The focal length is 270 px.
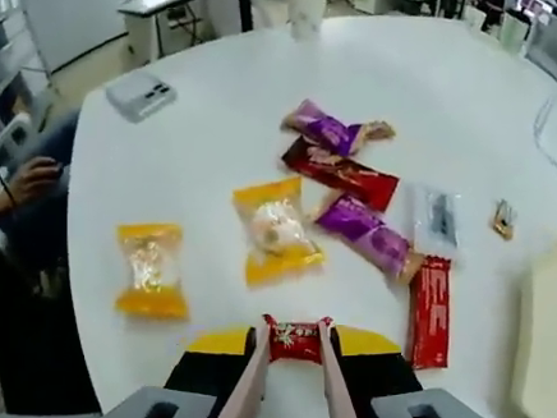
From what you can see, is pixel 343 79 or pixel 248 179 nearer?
pixel 248 179

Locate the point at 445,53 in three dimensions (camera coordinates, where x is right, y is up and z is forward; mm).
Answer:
(331, 313, 400)

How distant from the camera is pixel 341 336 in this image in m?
0.092

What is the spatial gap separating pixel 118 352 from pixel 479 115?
0.468m

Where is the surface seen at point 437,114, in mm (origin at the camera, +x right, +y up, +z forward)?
(193, 115, 275)

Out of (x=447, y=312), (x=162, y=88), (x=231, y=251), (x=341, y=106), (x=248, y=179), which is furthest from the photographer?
(x=162, y=88)

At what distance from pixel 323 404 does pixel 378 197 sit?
0.505ft

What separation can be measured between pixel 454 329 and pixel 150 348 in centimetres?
20.8

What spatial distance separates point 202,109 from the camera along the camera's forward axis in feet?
0.968

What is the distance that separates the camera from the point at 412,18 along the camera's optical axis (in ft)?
1.784

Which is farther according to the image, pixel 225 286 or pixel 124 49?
pixel 124 49

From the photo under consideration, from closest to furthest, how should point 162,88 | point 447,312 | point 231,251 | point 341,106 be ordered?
point 447,312 → point 231,251 → point 341,106 → point 162,88

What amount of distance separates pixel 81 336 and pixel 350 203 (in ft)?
0.772

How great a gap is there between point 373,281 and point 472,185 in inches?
5.78

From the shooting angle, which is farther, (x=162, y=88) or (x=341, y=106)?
(x=162, y=88)

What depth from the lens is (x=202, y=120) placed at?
0.281 m

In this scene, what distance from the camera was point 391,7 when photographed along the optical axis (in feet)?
8.701

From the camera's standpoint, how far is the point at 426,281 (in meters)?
0.155

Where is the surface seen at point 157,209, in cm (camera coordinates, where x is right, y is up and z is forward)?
(-10.4, 0.0, 21.7)

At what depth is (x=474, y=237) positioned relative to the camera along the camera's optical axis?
0.599ft

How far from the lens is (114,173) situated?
246 millimetres

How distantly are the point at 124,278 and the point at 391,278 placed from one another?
198mm

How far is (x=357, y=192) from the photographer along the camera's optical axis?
0.205 m
